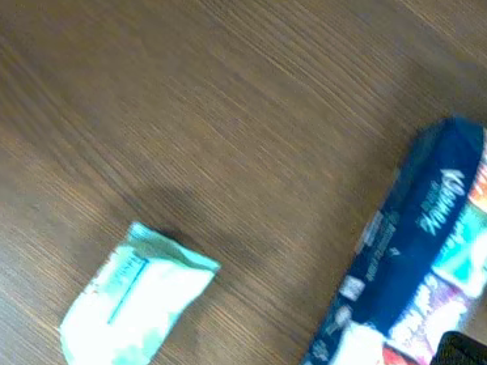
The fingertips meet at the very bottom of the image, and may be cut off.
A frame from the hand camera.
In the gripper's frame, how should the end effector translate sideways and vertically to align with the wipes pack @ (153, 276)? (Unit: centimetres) 4.7 cm left; 9.0 cm down
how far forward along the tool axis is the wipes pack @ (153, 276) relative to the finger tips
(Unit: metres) 0.159 m
